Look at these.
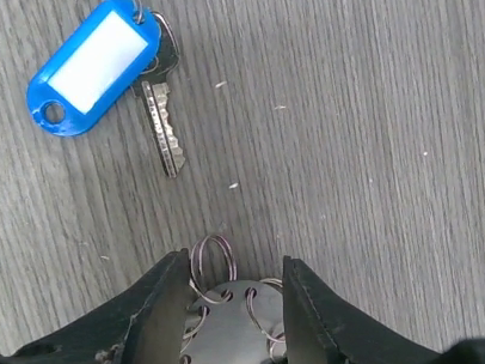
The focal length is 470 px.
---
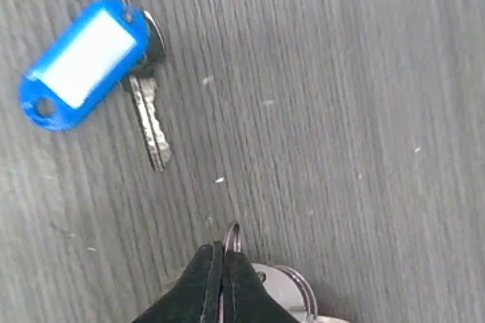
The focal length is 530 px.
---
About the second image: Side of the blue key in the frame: left.
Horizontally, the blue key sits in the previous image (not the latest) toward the left.
